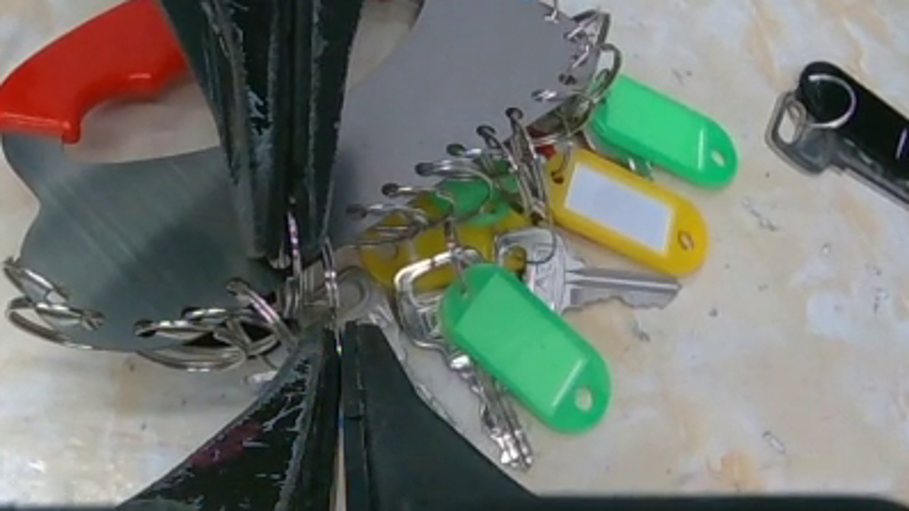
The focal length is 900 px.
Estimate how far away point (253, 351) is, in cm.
16.4
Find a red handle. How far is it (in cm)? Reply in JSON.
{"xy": [124, 56], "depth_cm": 19.9}
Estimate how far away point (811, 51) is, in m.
0.274
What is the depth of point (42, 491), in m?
0.180
